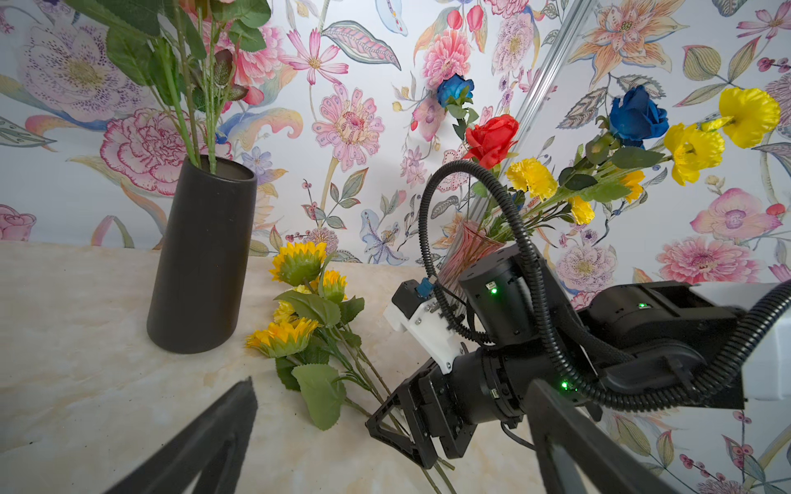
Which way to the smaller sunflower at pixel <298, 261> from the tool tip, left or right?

The smaller sunflower at pixel <298, 261>? left.

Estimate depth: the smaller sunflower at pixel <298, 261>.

It's about 43.2 cm away.

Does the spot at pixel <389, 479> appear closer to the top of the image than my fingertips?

No.

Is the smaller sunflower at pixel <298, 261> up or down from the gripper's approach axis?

You'd move down.

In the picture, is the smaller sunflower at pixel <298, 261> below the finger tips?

No.

